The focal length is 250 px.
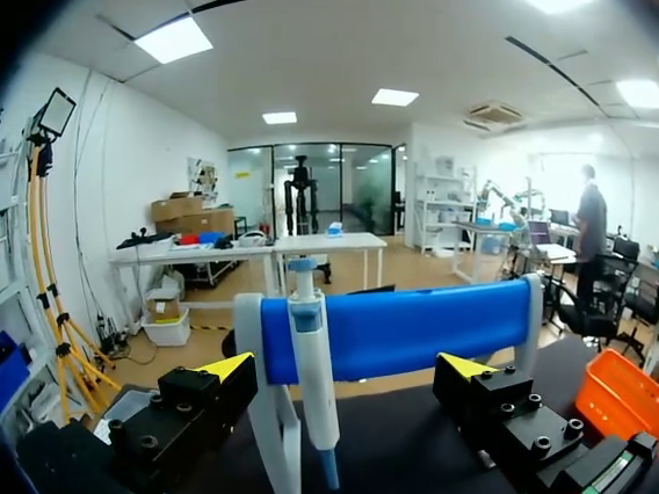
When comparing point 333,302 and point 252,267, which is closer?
point 333,302

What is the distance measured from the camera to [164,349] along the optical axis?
157.6 cm

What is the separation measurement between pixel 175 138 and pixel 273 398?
13.358 feet

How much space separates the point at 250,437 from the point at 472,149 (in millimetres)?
5533

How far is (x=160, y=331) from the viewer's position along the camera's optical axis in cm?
155.4

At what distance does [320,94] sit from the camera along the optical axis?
319.4 cm

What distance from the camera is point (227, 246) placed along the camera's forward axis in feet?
5.583

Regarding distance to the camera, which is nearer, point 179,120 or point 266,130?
point 179,120

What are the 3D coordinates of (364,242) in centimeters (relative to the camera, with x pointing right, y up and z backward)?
(25.9, 3.0, -180.1)

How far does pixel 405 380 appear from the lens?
1.338 meters

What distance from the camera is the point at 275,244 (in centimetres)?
179.9

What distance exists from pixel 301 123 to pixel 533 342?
17.378 feet

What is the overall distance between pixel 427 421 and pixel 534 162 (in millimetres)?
6601

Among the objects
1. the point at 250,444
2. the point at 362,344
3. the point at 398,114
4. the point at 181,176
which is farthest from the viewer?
the point at 398,114

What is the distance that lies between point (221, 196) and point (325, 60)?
12.536 feet

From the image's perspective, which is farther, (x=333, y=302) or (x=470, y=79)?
(x=470, y=79)

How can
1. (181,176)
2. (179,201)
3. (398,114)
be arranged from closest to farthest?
(179,201), (181,176), (398,114)

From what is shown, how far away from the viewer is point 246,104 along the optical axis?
3.328 meters

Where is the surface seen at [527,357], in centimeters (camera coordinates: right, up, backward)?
(21.8, -11.8, -18.6)

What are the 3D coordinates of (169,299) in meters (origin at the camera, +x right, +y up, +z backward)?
(-1.311, -0.398, -1.676)

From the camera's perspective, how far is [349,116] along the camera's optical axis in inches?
166.90

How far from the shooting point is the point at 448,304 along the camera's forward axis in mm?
184

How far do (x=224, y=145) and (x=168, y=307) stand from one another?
4.635 meters
